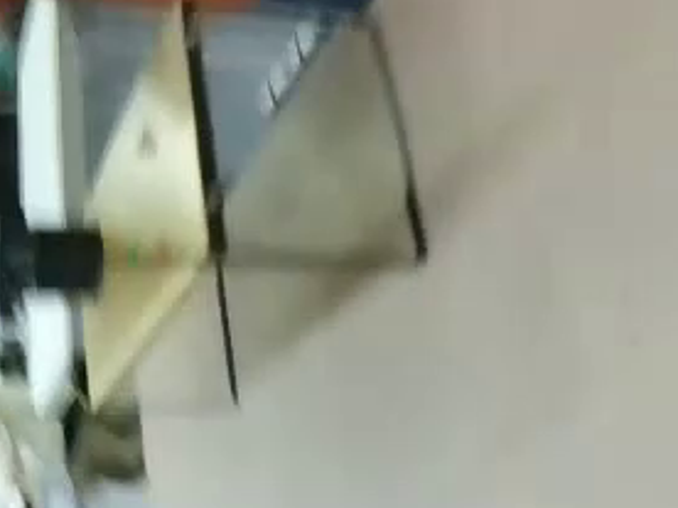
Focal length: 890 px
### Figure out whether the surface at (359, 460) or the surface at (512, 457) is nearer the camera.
That's the surface at (512, 457).

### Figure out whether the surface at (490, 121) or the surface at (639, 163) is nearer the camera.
That's the surface at (639, 163).

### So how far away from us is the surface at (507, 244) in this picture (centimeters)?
Looks like 53.9 cm.

